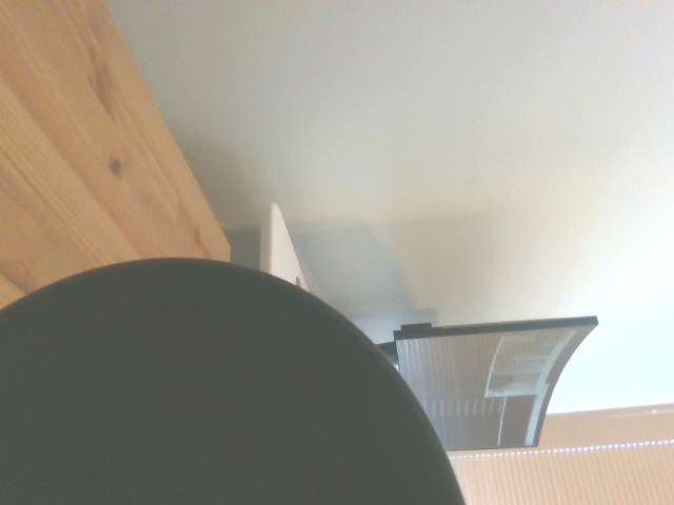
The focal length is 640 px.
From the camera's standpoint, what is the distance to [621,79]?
40.36 inches

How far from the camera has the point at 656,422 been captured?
2.505 meters

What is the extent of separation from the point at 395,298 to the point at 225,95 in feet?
2.645

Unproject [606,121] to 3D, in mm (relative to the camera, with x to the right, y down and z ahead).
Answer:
(470, -244, 1108)

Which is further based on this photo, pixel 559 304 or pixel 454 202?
pixel 559 304

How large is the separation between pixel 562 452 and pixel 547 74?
1870 millimetres

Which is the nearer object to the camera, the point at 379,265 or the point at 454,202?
the point at 454,202

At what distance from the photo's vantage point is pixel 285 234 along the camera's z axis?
116.1 cm

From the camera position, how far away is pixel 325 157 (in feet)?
3.795

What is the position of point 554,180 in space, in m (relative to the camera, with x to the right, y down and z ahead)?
(0.429, -0.160, 1.244)

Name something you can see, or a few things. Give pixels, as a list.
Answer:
- plate (200, 389)

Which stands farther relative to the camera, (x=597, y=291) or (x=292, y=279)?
(x=597, y=291)

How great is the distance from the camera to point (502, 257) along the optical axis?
1494 mm

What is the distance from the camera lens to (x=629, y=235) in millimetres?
1434

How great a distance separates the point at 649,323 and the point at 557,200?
0.779m

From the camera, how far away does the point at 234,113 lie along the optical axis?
41.26 inches

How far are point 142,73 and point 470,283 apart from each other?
95.9 centimetres

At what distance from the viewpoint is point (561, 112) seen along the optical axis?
1.082 meters
